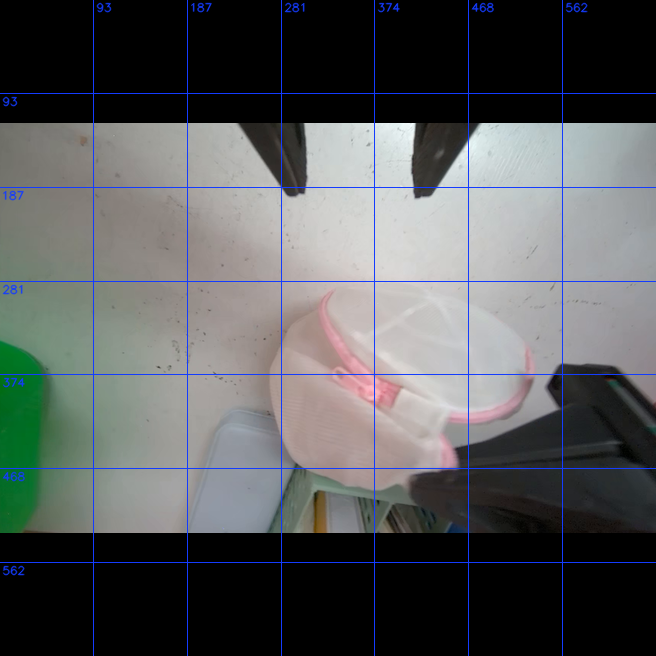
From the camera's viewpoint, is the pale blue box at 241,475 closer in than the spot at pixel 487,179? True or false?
false
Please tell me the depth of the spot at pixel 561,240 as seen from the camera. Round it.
around 27 cm
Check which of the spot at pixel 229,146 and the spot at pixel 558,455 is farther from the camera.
the spot at pixel 229,146
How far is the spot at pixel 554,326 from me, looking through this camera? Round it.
around 31 cm
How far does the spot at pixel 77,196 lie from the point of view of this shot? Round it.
around 22 cm
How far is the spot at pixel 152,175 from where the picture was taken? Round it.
around 22 cm
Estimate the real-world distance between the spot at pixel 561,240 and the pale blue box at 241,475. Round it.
around 44 cm
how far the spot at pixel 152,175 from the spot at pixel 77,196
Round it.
around 6 cm
